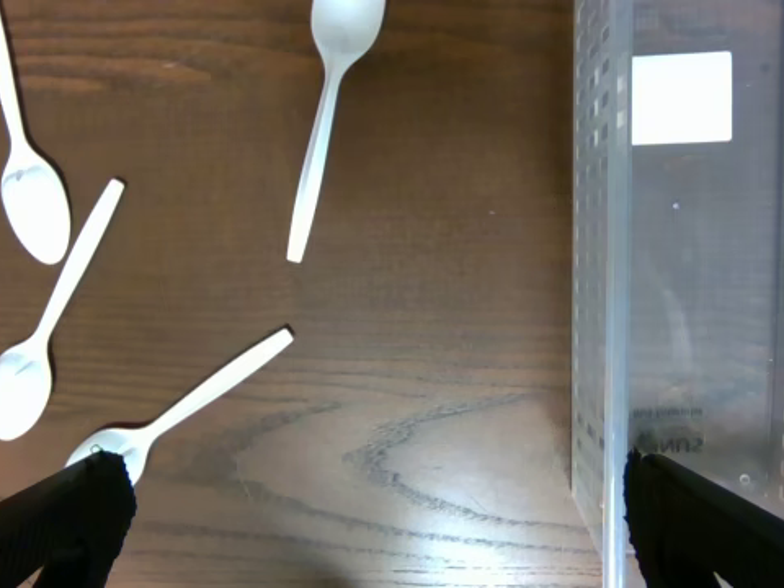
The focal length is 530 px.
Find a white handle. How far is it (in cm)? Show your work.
Position in the image: (271, 345)
Endpoints: (148, 434), (290, 333)
Apparent size = √((290 - 148)² + (434 - 333)²) = 174 px
Physical size ≈ 10.2 cm
Distance = focal length × physical size / apparent size = 530 × 10.2 / 174 = 31.1 cm
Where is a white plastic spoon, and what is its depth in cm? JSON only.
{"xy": [129, 441], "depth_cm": 30.4}
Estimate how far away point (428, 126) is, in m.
0.283
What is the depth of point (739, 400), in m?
0.278
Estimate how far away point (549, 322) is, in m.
0.284
